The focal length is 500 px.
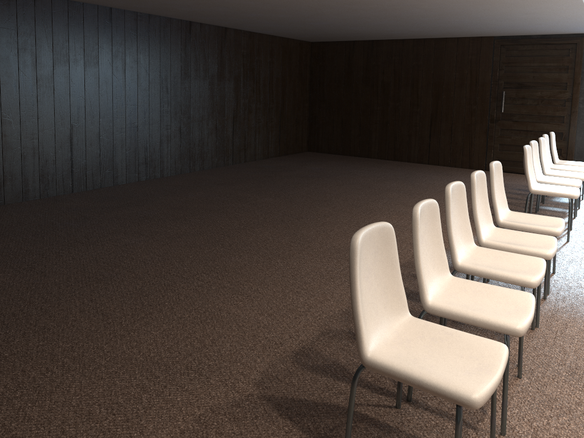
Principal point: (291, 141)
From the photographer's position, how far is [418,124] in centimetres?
991

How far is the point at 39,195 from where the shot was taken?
615 centimetres

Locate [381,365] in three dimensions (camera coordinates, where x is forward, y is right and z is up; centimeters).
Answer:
(180, 32, -80)

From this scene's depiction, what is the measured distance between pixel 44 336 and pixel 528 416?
255 centimetres

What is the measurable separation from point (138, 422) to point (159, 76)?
602 centimetres

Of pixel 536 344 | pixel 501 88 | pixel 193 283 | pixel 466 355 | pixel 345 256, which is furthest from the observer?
pixel 501 88

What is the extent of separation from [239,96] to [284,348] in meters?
6.77

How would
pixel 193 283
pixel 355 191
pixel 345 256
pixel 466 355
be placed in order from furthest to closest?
1. pixel 355 191
2. pixel 345 256
3. pixel 193 283
4. pixel 466 355

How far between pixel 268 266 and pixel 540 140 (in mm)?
4067

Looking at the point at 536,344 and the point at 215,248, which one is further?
the point at 215,248

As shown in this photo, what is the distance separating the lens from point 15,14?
5.74m

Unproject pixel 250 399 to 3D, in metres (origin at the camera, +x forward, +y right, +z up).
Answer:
(2.32, -0.19, -1.20)

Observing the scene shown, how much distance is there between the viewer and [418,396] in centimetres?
238

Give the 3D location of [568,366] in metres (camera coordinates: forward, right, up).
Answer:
(2.68, 1.48, -1.20)

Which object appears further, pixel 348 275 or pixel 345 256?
pixel 345 256

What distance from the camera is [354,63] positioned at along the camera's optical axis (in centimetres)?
1057

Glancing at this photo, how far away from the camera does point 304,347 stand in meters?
2.80

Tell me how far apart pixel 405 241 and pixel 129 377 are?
302cm

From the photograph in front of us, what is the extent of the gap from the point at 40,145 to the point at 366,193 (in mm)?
4269

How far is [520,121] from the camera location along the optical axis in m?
8.90

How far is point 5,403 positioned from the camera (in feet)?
7.38

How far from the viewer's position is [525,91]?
8.82 m

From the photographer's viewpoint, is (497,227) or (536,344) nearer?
(536,344)
